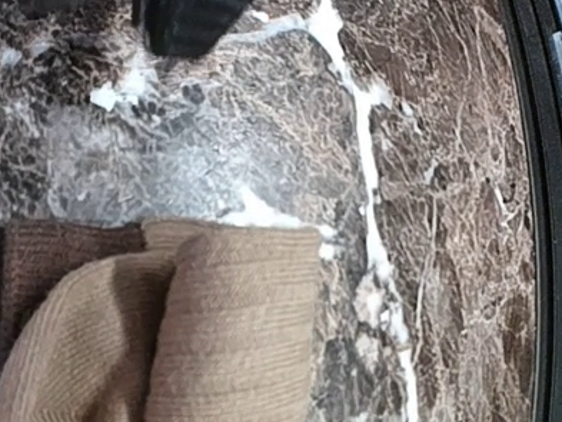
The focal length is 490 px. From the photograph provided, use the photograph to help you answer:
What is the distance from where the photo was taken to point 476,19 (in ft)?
0.67

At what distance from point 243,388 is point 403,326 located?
0.255 feet

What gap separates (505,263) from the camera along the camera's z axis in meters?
0.18

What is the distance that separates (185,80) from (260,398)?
78 millimetres

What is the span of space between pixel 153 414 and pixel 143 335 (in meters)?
0.02

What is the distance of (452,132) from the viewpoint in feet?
0.57

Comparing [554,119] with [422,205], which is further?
[554,119]

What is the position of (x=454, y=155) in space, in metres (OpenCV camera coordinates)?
(0.063, -0.021, 0.170)

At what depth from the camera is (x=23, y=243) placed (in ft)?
0.29

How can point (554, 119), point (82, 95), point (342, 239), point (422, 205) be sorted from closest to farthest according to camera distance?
1. point (82, 95)
2. point (342, 239)
3. point (422, 205)
4. point (554, 119)

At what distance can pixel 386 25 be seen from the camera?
6.53 inches

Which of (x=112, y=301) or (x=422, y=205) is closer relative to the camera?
(x=112, y=301)

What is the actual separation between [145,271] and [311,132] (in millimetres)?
65

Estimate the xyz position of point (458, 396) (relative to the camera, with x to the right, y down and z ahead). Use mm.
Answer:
(61, 61, 151)

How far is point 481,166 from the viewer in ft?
0.59

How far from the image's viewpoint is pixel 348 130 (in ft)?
0.47

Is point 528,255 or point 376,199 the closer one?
point 376,199

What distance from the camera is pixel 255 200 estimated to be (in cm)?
12.2

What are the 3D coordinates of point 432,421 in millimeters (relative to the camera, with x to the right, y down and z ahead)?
(50, 65, 142)

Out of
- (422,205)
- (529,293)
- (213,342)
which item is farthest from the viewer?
(529,293)

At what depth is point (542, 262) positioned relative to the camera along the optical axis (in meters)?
0.19

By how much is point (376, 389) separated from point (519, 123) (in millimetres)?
142

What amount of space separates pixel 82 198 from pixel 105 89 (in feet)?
0.09
